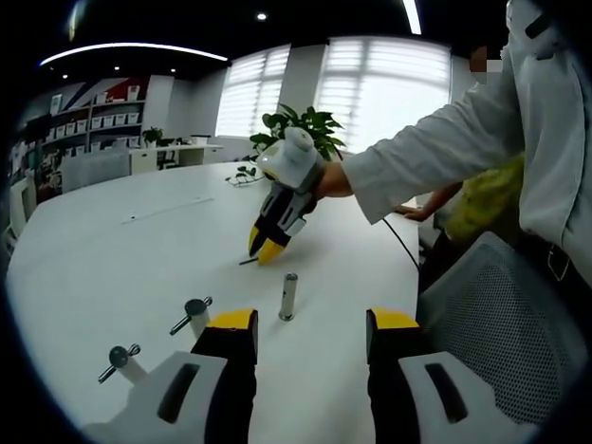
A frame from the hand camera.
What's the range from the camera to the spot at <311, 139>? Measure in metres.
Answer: Its depth is about 0.239 metres.
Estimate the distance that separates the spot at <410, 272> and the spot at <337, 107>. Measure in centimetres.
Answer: I'd say 250.8 centimetres.
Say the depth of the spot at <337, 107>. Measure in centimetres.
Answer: Estimated at 225.9 centimetres.
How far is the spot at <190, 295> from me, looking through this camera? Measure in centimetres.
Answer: 22.2 centimetres, roughly.
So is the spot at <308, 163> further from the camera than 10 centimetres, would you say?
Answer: yes
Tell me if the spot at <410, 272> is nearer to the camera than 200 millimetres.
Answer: no
